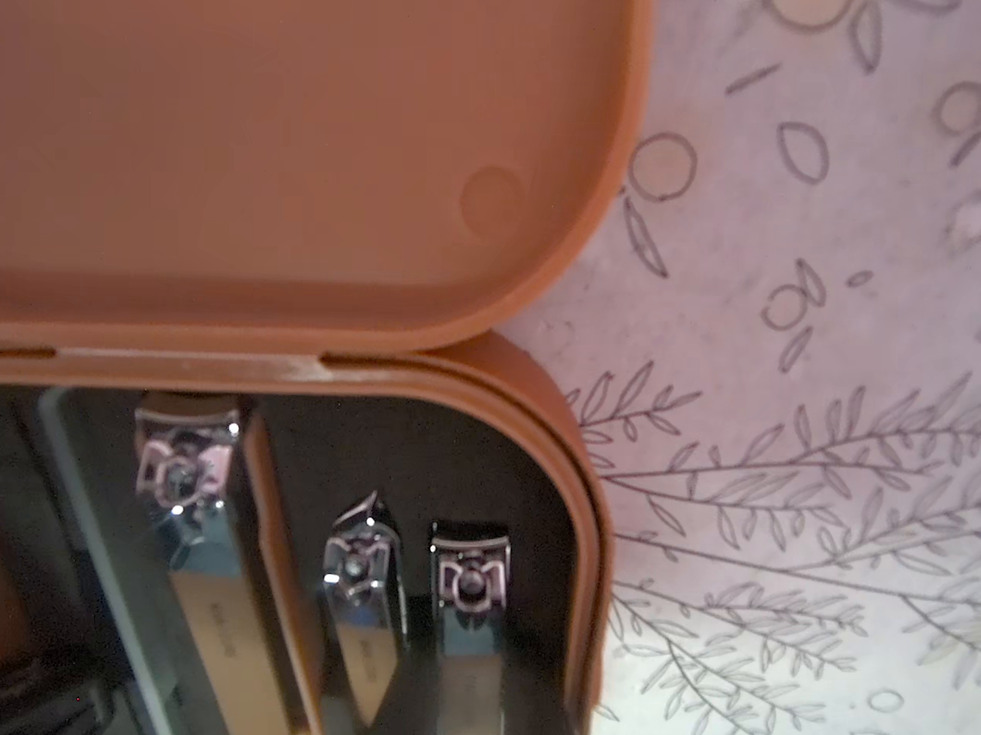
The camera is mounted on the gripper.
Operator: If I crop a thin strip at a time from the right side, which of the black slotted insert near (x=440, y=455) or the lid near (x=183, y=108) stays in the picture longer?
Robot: The lid.
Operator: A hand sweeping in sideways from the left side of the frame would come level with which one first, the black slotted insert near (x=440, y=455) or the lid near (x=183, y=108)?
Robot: The lid.
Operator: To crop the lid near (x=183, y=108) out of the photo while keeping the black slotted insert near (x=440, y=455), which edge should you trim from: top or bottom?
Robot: Top.
